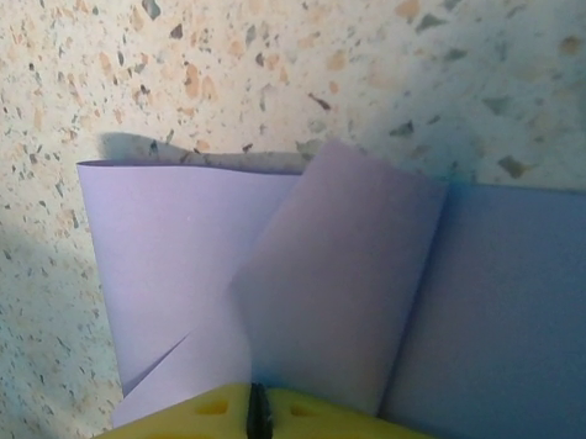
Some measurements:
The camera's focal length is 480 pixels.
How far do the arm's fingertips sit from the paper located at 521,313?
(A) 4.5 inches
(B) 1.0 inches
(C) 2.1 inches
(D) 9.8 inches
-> (C)
